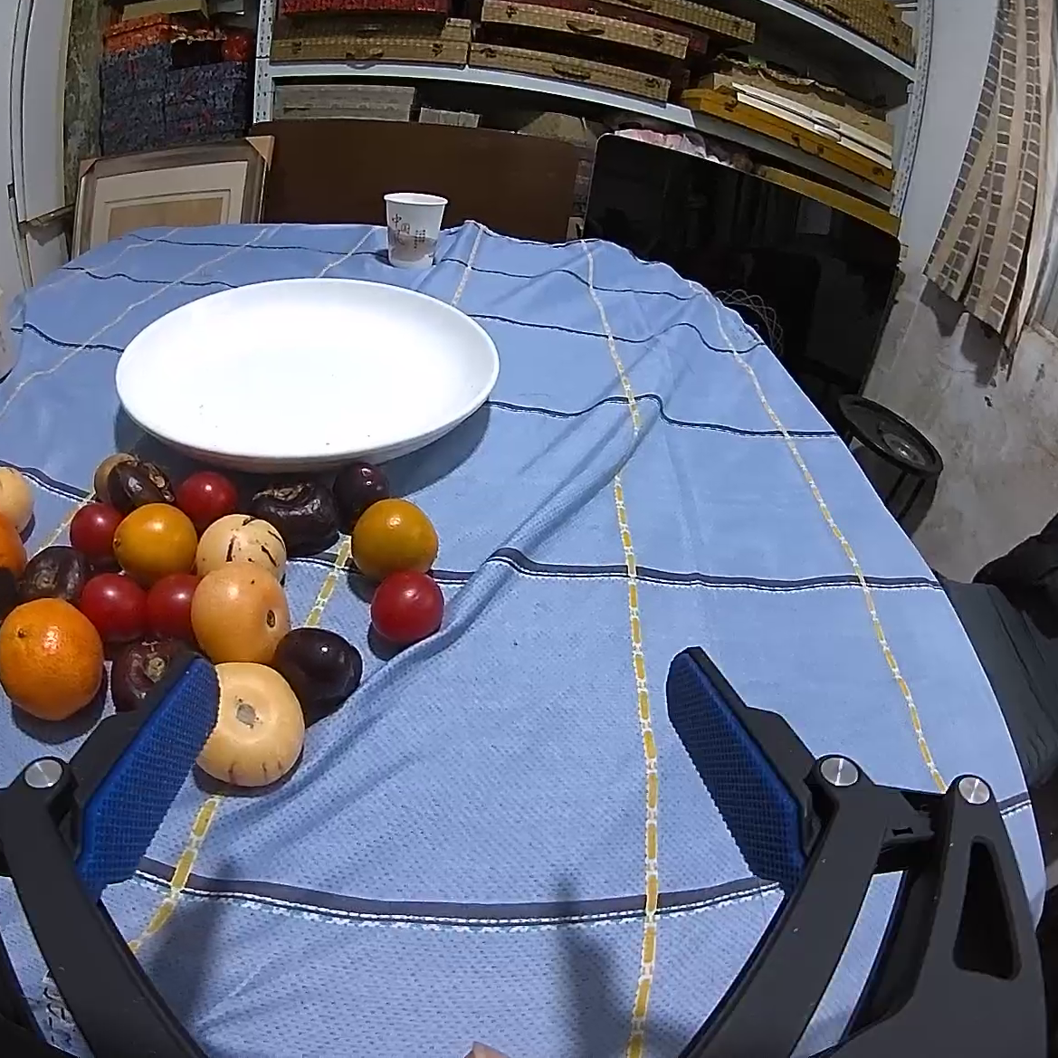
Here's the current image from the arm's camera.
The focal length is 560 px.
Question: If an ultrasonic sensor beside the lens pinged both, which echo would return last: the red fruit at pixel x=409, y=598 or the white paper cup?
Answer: the white paper cup

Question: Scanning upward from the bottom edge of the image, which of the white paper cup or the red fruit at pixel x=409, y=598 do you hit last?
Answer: the white paper cup

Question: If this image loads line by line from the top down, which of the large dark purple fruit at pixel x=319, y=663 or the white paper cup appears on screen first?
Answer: the white paper cup

